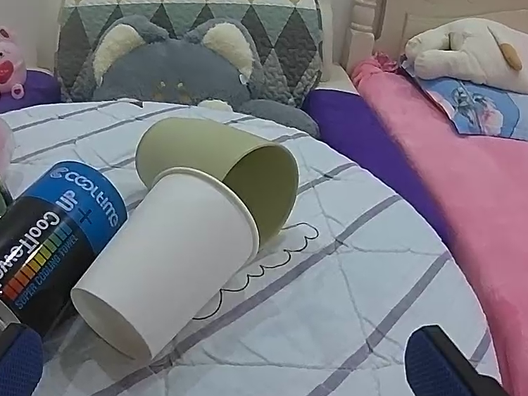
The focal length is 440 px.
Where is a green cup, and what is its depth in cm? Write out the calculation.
Location: (259, 170)
Opposite edges: (145, 132), (293, 204)
Size in pixels = sqrt((293 - 145)^2 + (204 - 132)^2) = 165 px
Real size: about 11.7 cm
Depth = focal length * real size / size in pixels = 440 * 11.7 / 165 = 31.2 cm
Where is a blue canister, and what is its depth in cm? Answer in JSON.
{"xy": [20, 272], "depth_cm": 18.8}
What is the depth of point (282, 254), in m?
0.288
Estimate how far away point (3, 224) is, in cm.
20.5
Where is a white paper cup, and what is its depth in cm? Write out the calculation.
Location: (185, 240)
Opposite edges: (125, 223), (206, 303)
Size in pixels = sqrt((206 - 125)^2 + (303 - 223)^2) = 114 px
Real size: about 5.8 cm
Depth = focal length * real size / size in pixels = 440 * 5.8 / 114 = 22.4 cm
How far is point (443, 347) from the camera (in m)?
0.092
